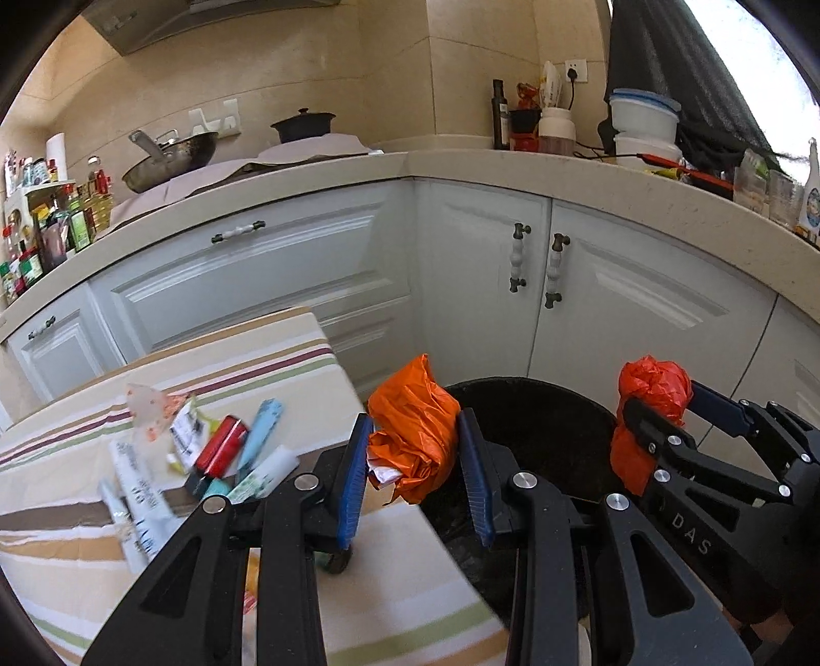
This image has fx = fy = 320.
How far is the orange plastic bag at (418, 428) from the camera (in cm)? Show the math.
Real span ≈ 3.6 cm
Endpoints: (374, 458), (458, 403)
Span in the image = √((458 - 374)² + (458 - 403)²) = 100 px
Depth = focal length × real span / span in the image = 320 × 3.6 / 100 = 11.5 cm
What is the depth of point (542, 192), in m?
0.37
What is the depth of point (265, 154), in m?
0.61
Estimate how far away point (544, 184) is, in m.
0.36
